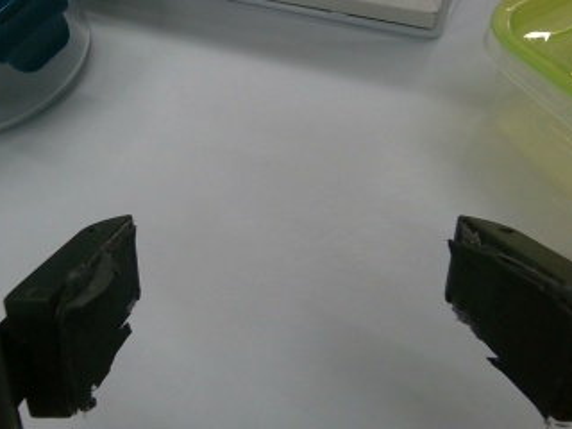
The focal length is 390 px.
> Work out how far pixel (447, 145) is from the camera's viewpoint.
~187 millimeters
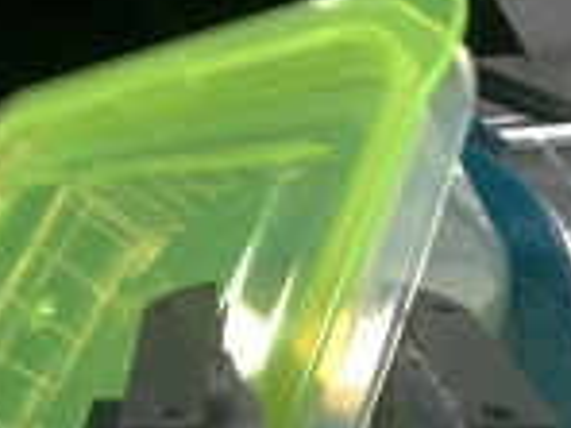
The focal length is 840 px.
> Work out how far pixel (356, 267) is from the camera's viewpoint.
~105 millimeters
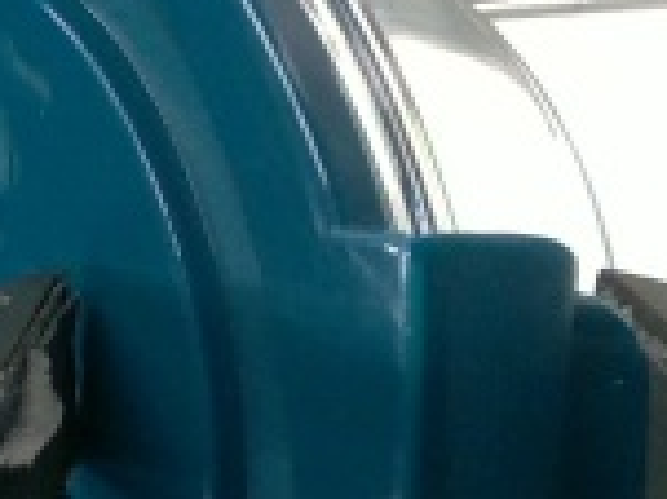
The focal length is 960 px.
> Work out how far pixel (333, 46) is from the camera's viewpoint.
~78 millimeters
